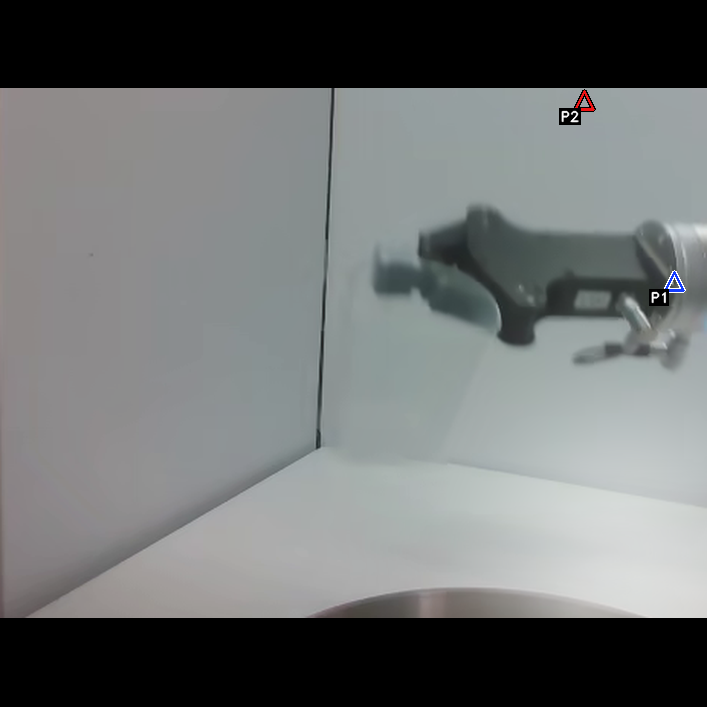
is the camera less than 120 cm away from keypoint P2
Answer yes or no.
Yes.
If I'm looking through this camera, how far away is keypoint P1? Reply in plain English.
It's roughly 51.2 cm from the lens.
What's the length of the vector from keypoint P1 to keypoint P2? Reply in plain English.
Roughly 32.8 cm.
